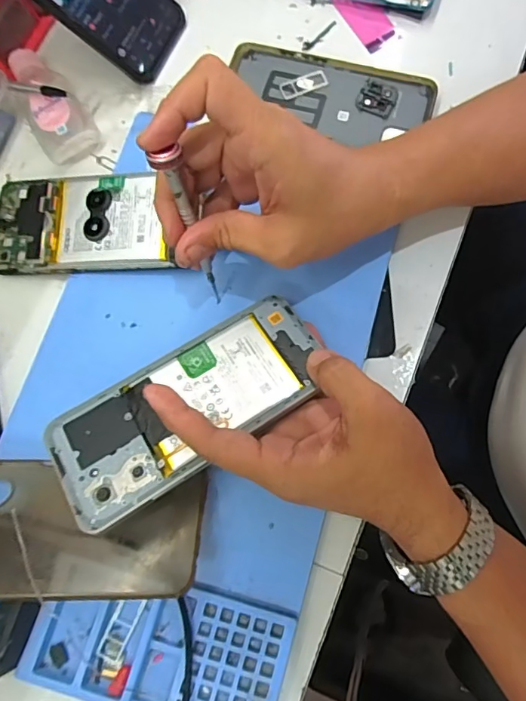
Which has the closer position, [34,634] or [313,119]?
[34,634]

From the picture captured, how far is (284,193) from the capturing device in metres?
0.26

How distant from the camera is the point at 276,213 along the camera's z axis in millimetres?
273

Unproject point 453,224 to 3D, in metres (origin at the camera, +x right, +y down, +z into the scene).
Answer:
(0.142, -0.094, 0.343)

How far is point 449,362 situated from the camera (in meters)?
0.60

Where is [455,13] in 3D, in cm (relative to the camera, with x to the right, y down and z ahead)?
(15.9, -27.9, 37.2)

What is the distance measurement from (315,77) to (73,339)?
0.897 ft

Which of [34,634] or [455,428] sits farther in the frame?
[455,428]

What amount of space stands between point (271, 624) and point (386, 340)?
0.19m

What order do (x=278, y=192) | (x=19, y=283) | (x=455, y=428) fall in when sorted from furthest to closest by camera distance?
1. (x=455, y=428)
2. (x=19, y=283)
3. (x=278, y=192)

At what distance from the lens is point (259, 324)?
0.33 metres

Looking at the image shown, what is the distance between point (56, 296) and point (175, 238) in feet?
0.47

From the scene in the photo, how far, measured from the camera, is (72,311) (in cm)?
38.8

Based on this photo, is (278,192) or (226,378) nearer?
(278,192)

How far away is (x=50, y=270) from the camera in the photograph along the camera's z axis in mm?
390

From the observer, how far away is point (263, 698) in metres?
0.30

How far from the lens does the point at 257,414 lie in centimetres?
30.1

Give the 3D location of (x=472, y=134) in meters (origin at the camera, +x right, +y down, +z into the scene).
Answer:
(0.131, -0.136, 0.285)

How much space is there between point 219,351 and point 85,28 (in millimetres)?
273

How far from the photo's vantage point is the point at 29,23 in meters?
0.46

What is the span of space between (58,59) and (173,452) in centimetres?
34.5

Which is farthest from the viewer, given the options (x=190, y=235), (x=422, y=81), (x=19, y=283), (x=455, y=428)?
(x=455, y=428)

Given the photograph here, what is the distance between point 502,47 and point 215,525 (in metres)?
0.42
